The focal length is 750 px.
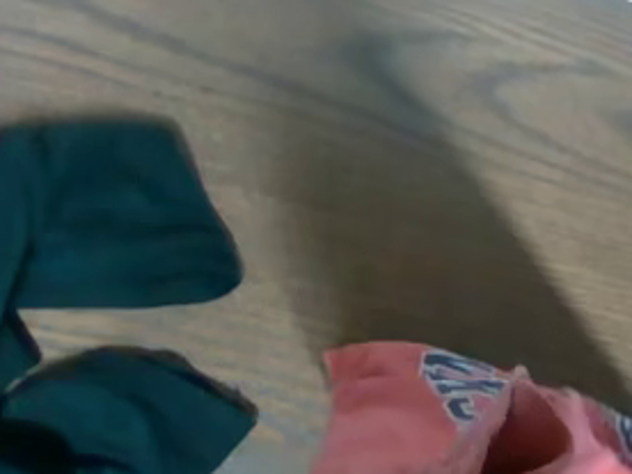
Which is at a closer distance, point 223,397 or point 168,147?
point 223,397

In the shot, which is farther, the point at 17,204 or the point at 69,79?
the point at 69,79

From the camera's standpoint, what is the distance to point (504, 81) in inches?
20.08

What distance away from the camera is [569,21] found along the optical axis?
20.79 inches

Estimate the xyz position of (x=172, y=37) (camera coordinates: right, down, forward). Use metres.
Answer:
(-0.086, -0.124, 0.496)

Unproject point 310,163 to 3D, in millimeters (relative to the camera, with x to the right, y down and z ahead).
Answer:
(-2, -46, 481)

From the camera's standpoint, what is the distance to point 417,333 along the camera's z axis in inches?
17.95

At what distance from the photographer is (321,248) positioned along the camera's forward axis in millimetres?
466

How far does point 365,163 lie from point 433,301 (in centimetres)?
9.9

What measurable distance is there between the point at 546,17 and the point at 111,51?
29.5 cm

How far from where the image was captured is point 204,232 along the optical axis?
451 mm

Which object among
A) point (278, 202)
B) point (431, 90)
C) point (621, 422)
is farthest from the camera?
point (431, 90)

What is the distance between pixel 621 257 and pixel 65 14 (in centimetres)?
38.7

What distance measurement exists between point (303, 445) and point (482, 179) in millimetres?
205

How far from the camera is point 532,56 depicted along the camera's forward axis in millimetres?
517

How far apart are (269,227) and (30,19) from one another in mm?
191

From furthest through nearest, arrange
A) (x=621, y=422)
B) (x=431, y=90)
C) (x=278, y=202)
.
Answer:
(x=431, y=90)
(x=278, y=202)
(x=621, y=422)

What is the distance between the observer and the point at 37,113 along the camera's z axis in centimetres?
47.5

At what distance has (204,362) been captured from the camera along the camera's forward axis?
44.1 cm

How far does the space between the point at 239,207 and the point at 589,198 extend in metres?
0.23

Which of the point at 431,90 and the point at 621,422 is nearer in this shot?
the point at 621,422

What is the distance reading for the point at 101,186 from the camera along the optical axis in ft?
1.43

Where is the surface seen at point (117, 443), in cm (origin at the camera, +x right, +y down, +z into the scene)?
(-10.1, 10.7, 40.3)
